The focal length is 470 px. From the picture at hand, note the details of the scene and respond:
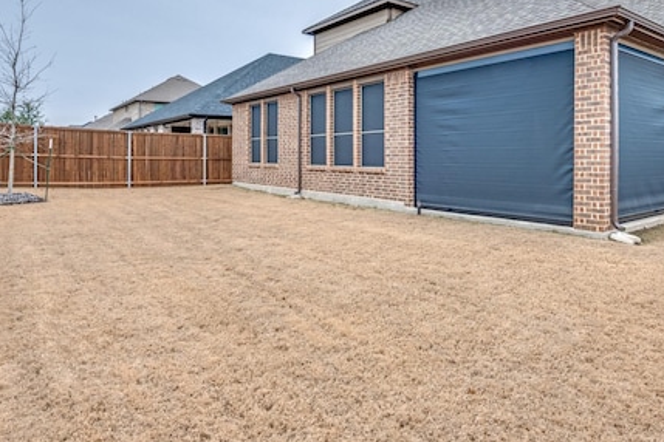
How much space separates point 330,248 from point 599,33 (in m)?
4.97

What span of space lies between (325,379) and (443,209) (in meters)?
6.91

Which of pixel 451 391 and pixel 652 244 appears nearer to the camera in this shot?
pixel 451 391

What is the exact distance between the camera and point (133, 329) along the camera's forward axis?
12.2 ft

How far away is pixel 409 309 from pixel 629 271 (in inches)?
109

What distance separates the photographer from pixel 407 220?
8.99m

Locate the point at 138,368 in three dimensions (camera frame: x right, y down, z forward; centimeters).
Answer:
(-114, 87, 306)

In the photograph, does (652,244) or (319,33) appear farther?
(319,33)

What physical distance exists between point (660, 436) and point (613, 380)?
0.54 meters

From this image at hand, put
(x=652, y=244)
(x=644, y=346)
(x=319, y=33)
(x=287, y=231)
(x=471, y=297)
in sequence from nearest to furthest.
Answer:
(x=644, y=346) < (x=471, y=297) < (x=652, y=244) < (x=287, y=231) < (x=319, y=33)

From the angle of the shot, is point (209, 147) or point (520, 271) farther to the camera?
point (209, 147)

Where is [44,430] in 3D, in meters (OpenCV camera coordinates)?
(-1.32, 0.96, 2.44)

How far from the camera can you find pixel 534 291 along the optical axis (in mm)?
4352

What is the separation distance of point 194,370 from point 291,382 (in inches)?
24.5

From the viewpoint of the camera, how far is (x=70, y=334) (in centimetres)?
366

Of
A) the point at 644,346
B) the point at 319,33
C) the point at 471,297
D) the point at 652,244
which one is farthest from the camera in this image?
the point at 319,33

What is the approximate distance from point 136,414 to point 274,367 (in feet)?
2.55

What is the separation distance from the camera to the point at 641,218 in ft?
24.3

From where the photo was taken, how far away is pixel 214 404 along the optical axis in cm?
261

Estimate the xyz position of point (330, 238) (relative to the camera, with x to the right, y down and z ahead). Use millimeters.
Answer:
(1, 249, 7166)

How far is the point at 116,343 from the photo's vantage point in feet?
11.3

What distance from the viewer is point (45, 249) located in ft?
22.4

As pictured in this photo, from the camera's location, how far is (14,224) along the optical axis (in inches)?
361
